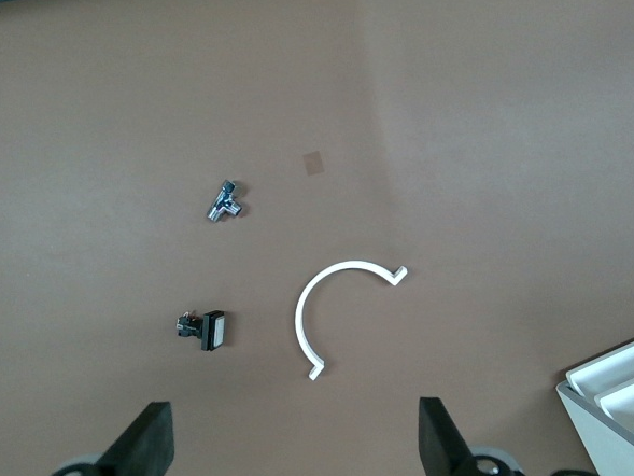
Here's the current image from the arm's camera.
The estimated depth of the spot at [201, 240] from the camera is 23.1 inches.
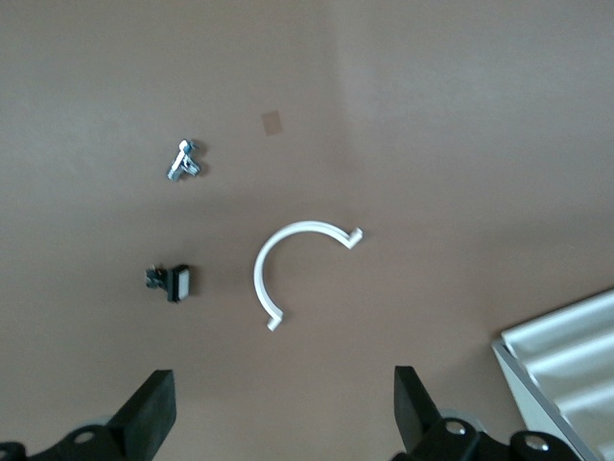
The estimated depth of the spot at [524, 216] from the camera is 20.3 inches.
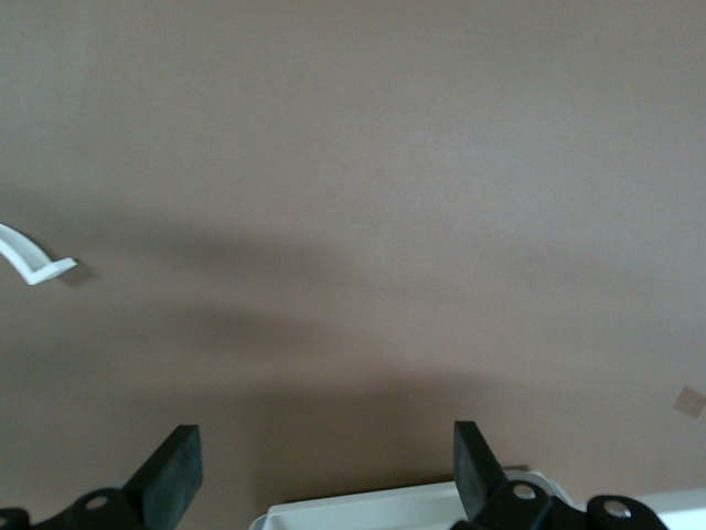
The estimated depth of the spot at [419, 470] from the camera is 15.5 inches.
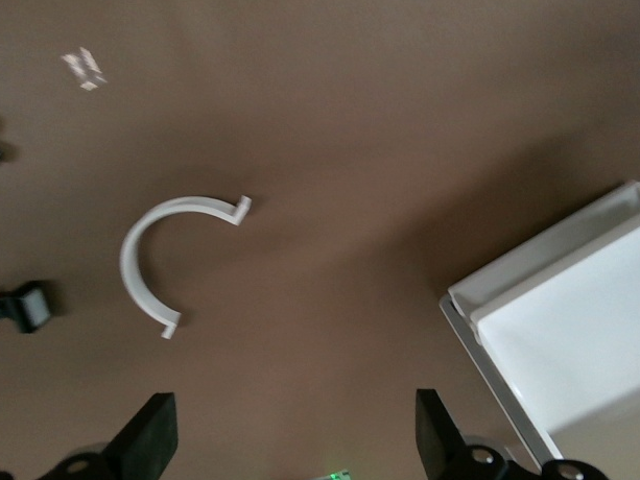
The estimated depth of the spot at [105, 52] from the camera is 14.6 inches.
